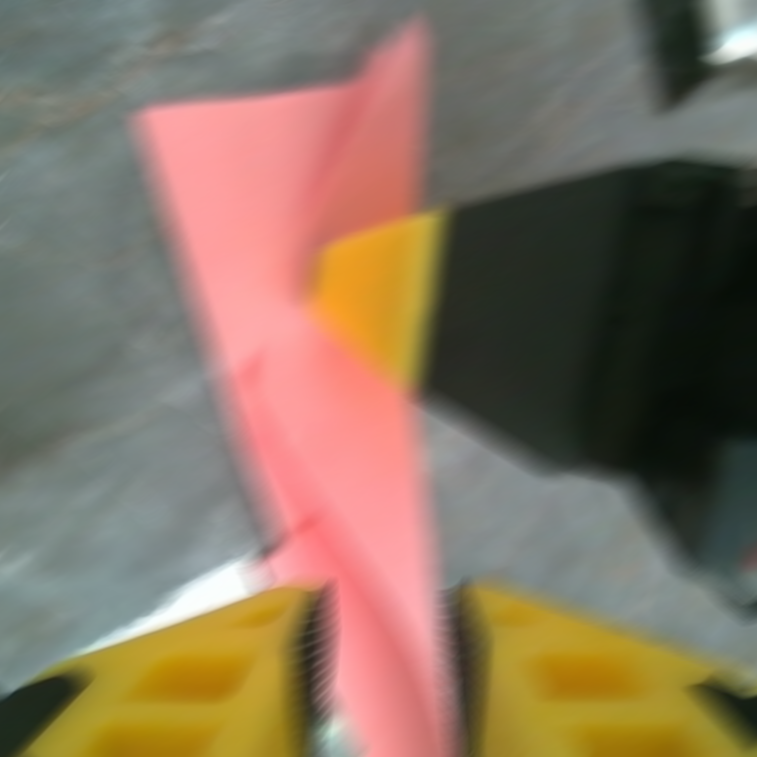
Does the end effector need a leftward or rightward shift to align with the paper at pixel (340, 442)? left
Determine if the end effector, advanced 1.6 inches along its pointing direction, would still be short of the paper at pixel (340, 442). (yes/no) yes
